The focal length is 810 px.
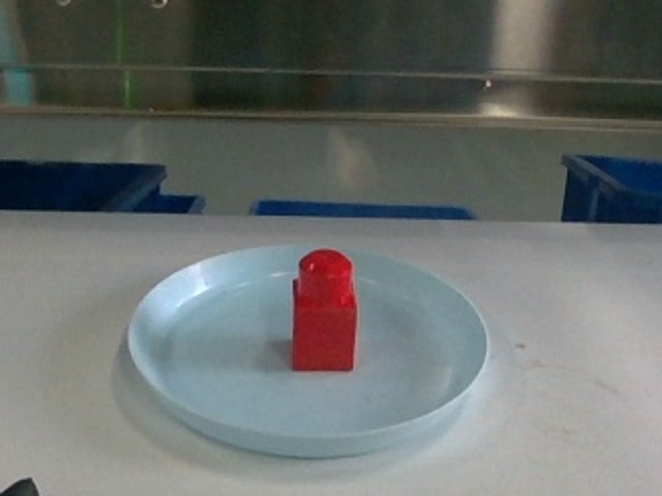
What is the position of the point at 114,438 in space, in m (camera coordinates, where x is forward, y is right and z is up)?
(0.353, -0.098, -0.086)

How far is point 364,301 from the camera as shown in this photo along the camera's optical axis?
0.47 m

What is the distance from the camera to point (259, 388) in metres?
0.39

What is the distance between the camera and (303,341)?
39.2 cm

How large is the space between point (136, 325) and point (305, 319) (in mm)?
87

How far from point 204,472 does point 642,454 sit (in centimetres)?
19.7

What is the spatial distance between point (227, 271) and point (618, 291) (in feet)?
0.80

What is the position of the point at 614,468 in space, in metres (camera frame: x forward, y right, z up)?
(0.351, 0.125, -0.098)

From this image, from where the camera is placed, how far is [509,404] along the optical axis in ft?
1.28

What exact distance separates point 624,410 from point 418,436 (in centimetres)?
10.8

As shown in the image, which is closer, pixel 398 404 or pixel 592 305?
pixel 398 404

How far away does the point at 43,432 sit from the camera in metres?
0.35

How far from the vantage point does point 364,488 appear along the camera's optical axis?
1.081 ft

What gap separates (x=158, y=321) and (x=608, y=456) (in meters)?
0.23

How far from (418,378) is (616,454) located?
98mm

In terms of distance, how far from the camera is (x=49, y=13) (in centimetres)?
50.3

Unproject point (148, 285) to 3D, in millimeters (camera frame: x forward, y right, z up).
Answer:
(482, -111, -23)

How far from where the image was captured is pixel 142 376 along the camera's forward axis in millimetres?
396

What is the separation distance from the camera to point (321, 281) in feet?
1.26
